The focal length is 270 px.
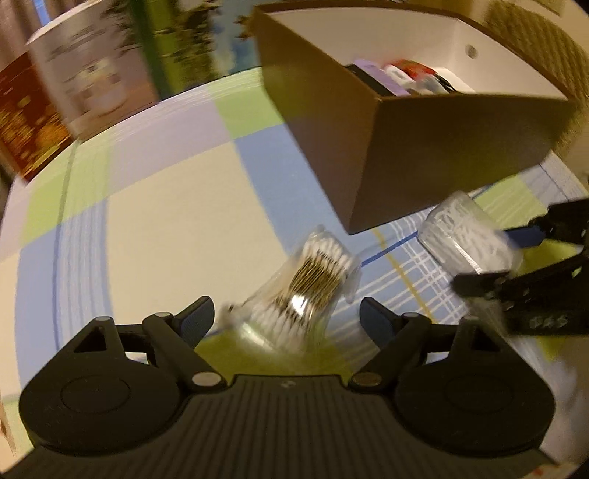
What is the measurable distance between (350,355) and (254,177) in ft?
0.553

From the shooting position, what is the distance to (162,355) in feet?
0.233

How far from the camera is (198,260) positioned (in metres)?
0.203

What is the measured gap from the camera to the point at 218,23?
27.6cm

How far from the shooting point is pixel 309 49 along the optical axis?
151 mm

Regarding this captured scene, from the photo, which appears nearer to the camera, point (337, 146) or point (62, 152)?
point (337, 146)

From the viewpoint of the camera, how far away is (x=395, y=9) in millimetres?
262

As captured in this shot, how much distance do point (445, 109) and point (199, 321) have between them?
17.0cm

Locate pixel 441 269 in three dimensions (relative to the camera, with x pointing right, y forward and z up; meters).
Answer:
(0.122, 0.191, -0.028)

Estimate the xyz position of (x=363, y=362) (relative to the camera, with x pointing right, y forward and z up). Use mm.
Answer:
(50, 161, -85)

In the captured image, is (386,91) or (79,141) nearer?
(386,91)

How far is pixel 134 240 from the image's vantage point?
214mm

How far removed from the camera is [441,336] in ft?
0.266

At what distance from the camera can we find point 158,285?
192 mm

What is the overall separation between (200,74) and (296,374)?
383 millimetres

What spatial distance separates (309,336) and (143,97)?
0.362 metres

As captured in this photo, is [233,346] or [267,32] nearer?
[233,346]

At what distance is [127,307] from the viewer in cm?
18.2

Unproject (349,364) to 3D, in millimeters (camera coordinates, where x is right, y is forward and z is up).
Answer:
(40, 161, -85)

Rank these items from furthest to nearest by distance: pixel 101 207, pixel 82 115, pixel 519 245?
pixel 82 115
pixel 101 207
pixel 519 245

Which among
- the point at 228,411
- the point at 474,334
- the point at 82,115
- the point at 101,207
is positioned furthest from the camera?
the point at 82,115

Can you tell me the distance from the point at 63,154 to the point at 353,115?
1.308ft

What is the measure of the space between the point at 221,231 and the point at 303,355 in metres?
0.115
